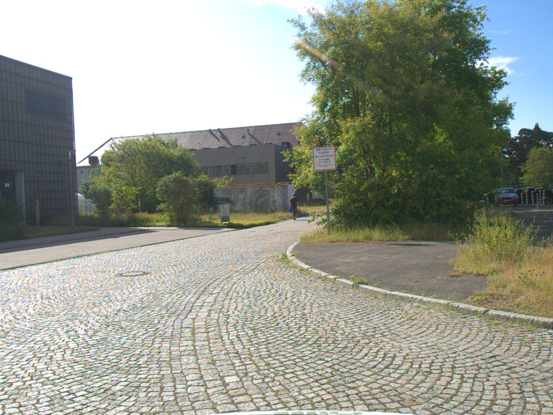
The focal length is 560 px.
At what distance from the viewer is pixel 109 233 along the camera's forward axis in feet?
91.7

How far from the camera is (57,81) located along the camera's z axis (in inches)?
1557

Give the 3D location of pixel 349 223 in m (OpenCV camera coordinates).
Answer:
(2.82, 0.59, 21.41)

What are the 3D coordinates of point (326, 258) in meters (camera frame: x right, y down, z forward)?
(1.16, 1.13, 12.85)

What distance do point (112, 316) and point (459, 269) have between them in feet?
19.3

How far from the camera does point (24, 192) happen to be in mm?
35506

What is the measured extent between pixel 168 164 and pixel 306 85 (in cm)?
3057

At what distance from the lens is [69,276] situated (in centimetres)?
1265

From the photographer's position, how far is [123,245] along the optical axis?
69.1 ft

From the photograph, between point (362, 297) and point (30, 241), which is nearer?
point (362, 297)

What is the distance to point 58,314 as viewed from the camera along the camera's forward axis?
27.4ft

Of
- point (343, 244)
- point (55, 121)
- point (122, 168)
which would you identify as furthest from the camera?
point (122, 168)

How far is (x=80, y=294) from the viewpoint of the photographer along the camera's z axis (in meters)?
9.96

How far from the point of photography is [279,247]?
17683mm

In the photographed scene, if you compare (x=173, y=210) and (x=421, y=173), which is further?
(x=173, y=210)

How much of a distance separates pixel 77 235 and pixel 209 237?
24.6 feet

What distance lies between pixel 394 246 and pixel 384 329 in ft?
28.0

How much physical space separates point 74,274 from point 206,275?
3.34 metres

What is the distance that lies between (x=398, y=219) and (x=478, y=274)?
9.53 m

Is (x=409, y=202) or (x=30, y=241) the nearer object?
(x=409, y=202)

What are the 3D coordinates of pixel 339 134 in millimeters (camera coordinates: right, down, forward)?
(2387, -2615, 20947)

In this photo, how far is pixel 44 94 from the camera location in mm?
38151

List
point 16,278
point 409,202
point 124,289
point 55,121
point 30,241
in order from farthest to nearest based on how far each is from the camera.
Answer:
point 55,121
point 30,241
point 409,202
point 16,278
point 124,289
